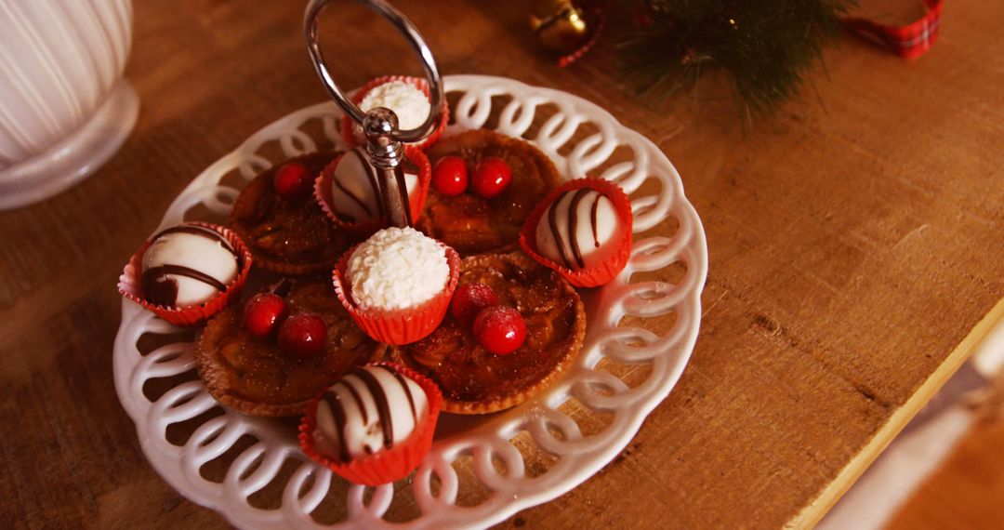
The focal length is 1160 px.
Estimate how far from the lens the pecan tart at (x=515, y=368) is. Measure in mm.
approximately 404 mm
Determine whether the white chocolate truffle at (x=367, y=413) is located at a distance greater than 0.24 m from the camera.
yes
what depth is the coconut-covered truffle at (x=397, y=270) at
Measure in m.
approximately 0.396 m
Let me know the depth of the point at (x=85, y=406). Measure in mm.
approximately 439 mm
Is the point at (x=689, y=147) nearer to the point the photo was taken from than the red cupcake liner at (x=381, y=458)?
no
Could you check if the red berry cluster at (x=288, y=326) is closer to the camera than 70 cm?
yes
